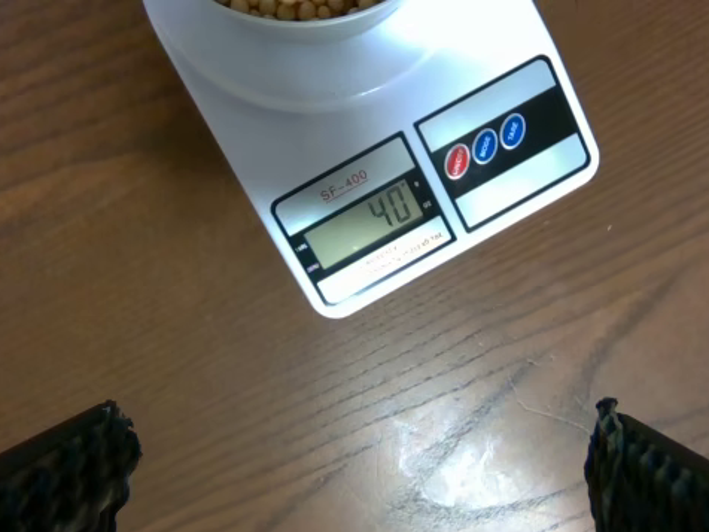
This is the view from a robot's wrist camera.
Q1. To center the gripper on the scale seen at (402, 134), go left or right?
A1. Right.

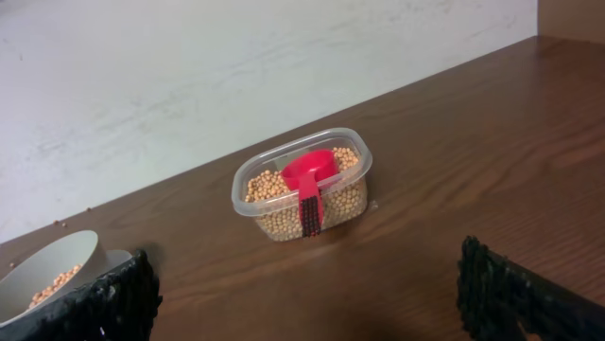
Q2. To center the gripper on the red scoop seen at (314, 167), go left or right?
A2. Right.

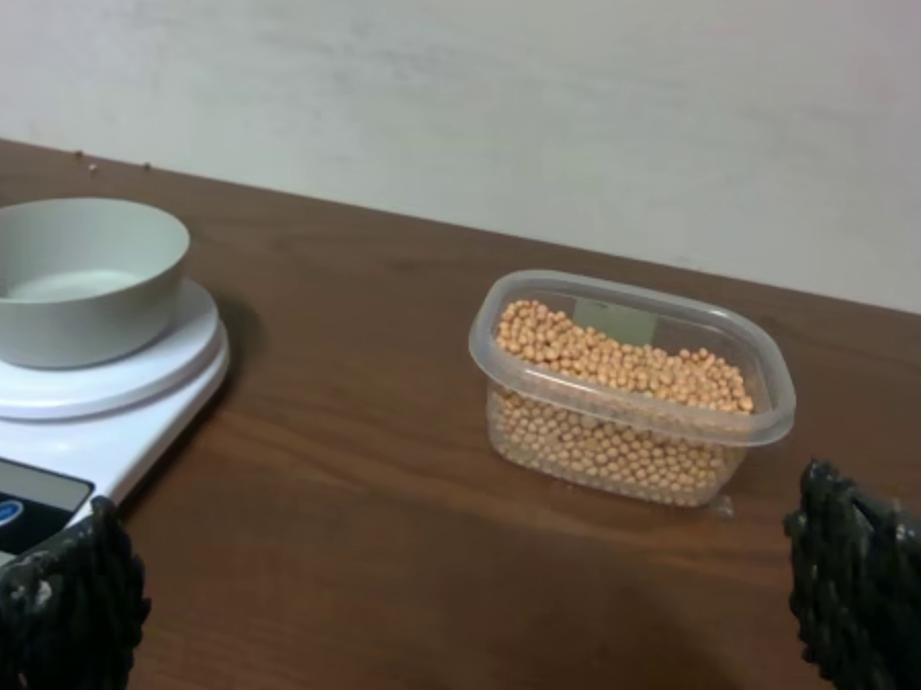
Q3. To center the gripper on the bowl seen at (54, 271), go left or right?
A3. Left.

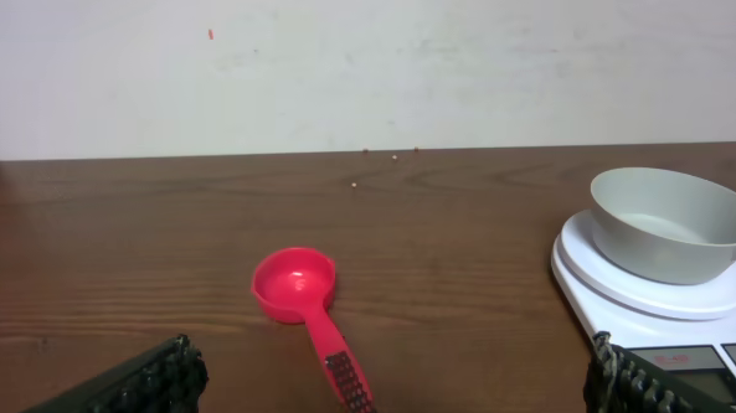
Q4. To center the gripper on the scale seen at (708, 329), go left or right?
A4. Right.

